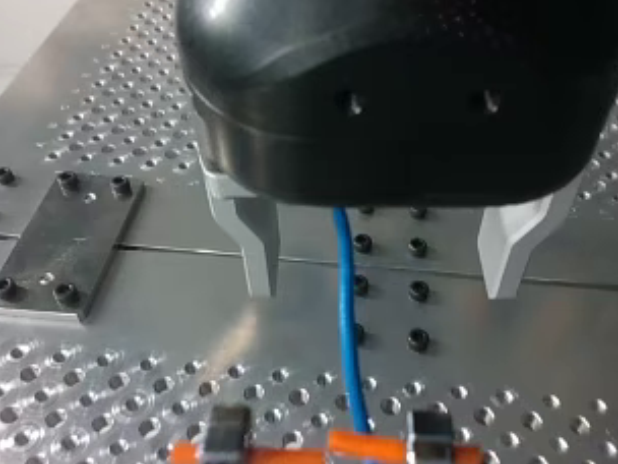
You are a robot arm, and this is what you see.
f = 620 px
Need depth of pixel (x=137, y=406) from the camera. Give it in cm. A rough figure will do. 27
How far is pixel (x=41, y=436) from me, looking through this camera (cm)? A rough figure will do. 26
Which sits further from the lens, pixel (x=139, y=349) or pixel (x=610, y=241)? pixel (x=610, y=241)
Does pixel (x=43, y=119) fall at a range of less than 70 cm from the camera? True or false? True
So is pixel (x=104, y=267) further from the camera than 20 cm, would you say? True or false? True
